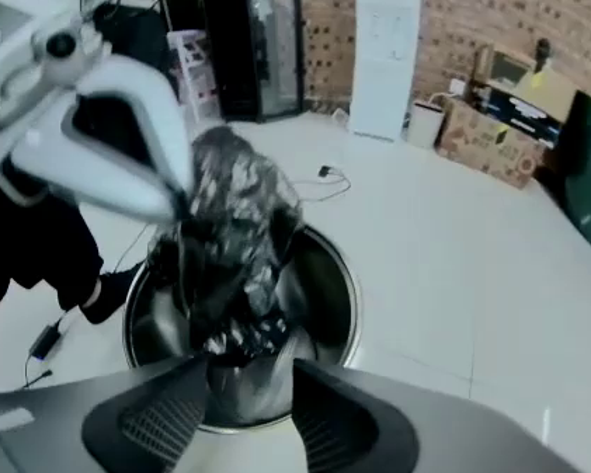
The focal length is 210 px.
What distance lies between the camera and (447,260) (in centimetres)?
61.7

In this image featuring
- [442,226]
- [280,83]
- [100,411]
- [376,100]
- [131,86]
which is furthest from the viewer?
[280,83]

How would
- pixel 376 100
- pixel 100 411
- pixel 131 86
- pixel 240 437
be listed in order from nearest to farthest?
pixel 100 411, pixel 131 86, pixel 240 437, pixel 376 100

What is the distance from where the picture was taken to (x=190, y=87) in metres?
1.42

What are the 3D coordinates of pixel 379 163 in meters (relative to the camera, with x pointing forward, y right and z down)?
(1.032, 0.419, -0.358)

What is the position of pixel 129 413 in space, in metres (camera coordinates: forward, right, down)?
(0.031, -0.039, 0.044)

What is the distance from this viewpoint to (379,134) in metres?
1.24

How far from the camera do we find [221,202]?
11.3 centimetres

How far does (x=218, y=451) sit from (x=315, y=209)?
733mm

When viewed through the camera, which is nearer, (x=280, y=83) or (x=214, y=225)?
(x=214, y=225)

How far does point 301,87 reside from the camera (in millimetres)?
1496

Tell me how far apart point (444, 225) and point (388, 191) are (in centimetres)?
24.9

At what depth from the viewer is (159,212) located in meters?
0.10

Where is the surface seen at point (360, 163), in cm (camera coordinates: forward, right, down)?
(102.1, 31.6, -35.1)

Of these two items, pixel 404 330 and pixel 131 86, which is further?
pixel 404 330

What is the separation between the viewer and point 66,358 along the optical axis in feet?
1.03

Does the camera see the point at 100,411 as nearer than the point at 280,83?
Yes

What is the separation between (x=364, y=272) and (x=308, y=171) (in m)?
0.55

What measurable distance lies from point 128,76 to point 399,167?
44.24 inches

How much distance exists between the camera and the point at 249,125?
4.843 ft

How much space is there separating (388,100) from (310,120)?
23.58 inches

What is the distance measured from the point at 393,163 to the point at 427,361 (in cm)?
91.4

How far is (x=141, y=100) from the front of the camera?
10.4cm
